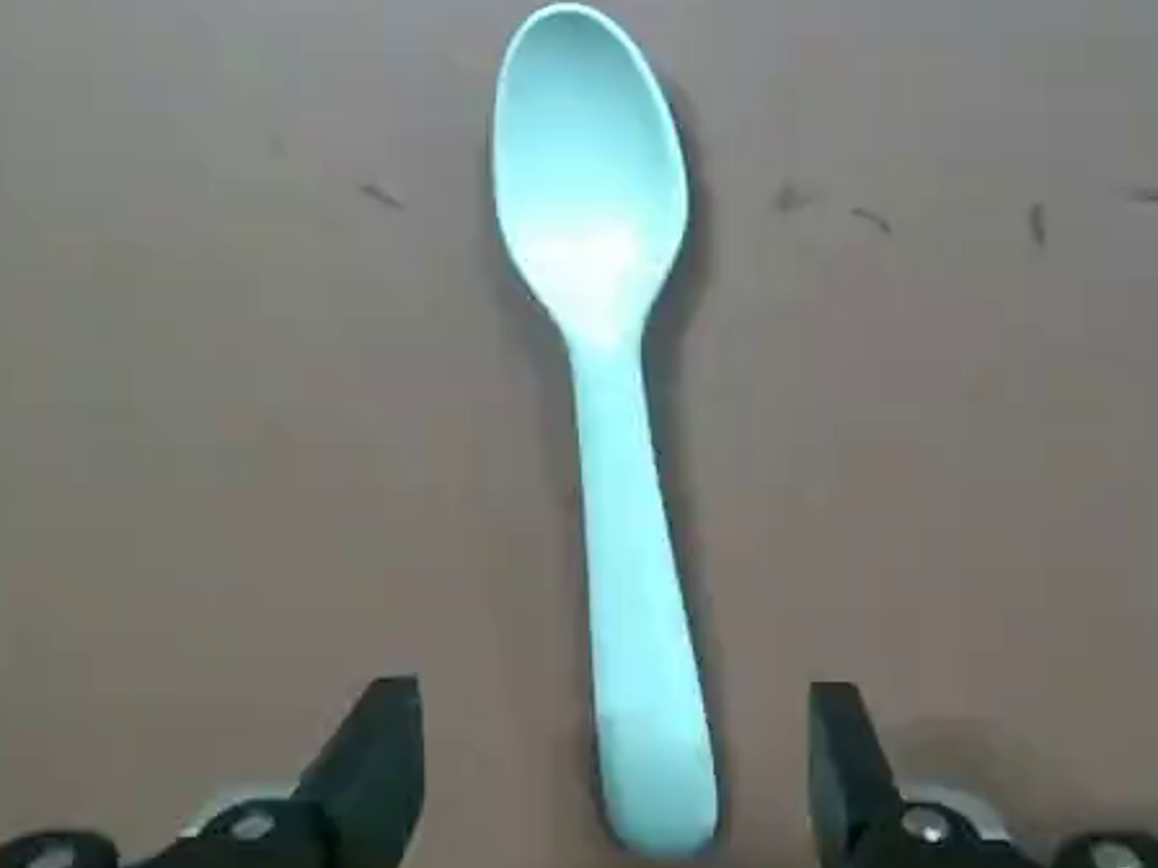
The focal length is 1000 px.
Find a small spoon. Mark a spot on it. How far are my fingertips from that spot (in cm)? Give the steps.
Where the fingertips would meet: at (620, 716), depth ≈ 15.6 cm
Small spoon: at (603, 391), depth ≈ 17.1 cm
Forward = object depth - fingertip depth = 17.1 - 15.6 = 1.5 cm
Right of the fingertips ≈ -0.4 cm
Down from the fingertips ≈ -5.0 cm
Straight-line distance = √(forward² + right² + down²) = √(1.5² + (-0.4)² + (-5.0)²) = 5.2 cm
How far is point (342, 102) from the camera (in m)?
0.177
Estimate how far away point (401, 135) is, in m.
0.177
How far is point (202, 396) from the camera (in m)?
0.191
